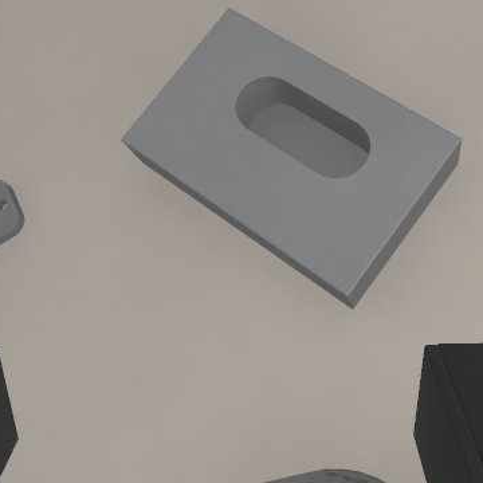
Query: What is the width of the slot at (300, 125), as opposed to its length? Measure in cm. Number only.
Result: 2
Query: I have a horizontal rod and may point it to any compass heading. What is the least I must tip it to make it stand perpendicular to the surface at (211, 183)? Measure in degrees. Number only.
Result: 90
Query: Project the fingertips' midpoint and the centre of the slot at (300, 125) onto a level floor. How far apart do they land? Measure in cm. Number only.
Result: 9
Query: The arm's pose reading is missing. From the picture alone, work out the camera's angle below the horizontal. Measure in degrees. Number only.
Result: 67
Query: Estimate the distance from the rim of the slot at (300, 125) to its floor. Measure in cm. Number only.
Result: 2
